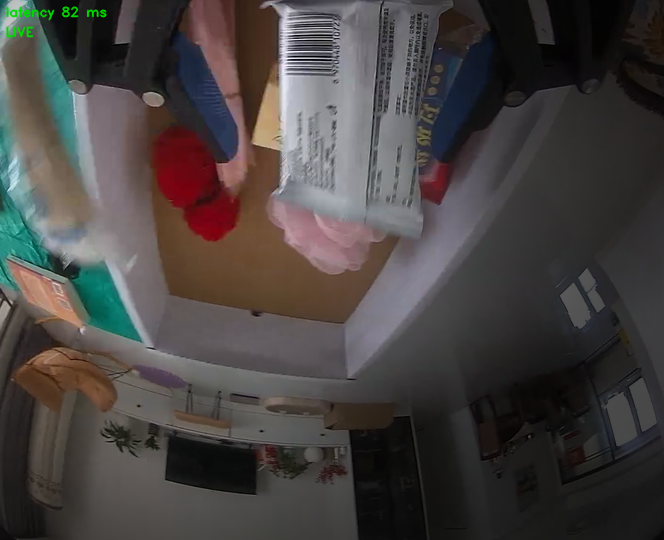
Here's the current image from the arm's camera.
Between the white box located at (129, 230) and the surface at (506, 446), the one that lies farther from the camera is the surface at (506, 446).
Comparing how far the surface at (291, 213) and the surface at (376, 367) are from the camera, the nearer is the surface at (291, 213).
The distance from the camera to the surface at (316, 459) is 2.55 m.
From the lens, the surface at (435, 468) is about 3.46 m away.
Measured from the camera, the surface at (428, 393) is 2.81 m away.
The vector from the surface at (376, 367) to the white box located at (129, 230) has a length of 2.10 m.
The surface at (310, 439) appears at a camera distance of 2.61 m.
